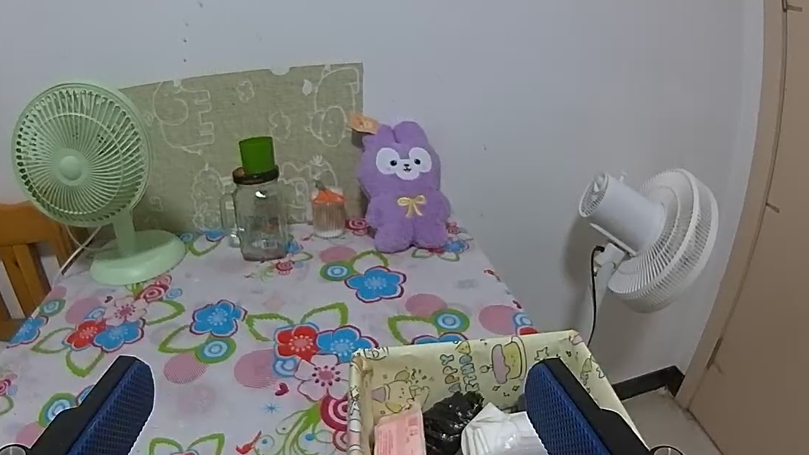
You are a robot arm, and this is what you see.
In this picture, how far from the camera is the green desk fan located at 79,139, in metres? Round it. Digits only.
0.52
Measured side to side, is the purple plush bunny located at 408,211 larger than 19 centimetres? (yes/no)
No
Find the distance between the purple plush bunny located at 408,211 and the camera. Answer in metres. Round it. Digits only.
0.69
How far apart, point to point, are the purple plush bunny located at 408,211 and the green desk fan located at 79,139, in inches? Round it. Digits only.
19
